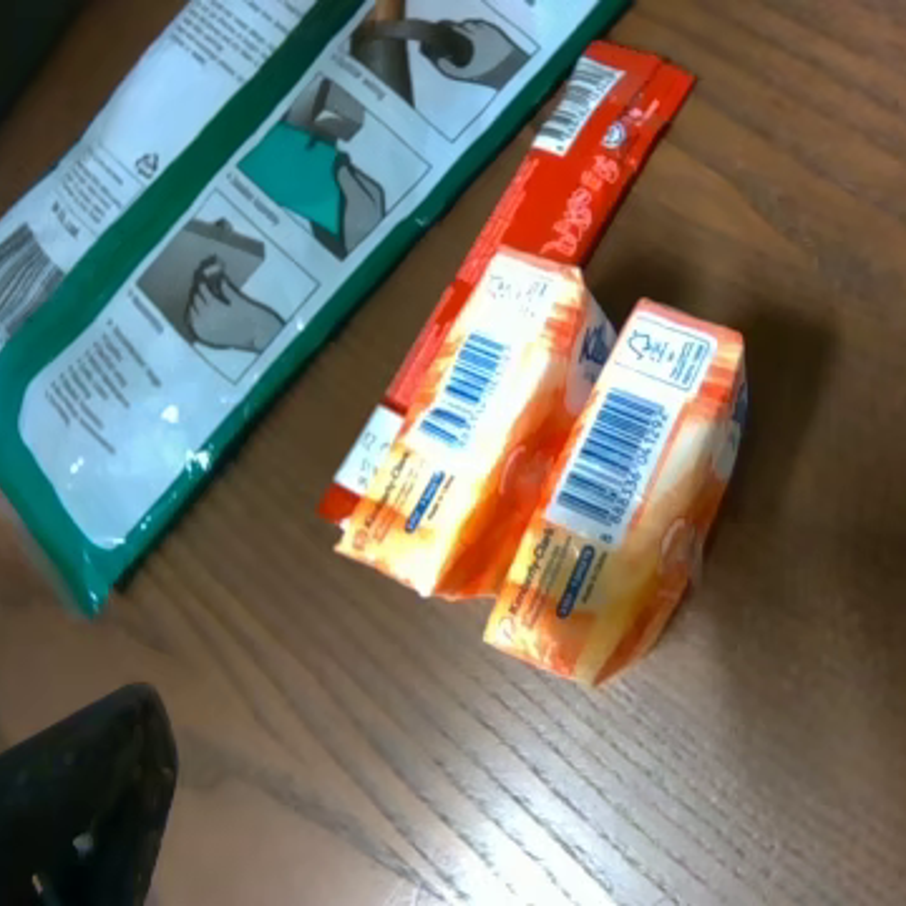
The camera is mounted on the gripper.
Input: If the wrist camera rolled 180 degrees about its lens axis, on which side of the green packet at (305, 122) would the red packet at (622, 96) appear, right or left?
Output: left
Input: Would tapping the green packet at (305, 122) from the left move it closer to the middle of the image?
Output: yes
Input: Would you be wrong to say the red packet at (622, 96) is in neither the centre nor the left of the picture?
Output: no
